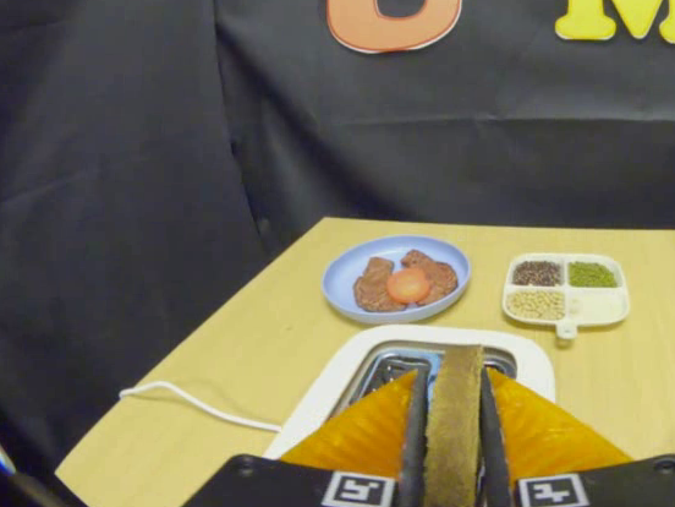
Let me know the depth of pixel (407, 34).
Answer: 624 mm
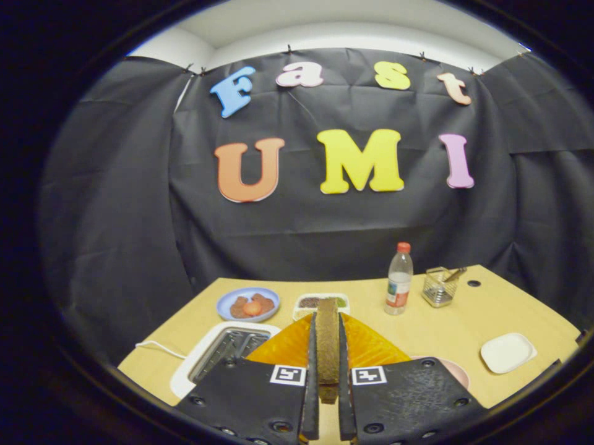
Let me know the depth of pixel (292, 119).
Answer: 782 mm
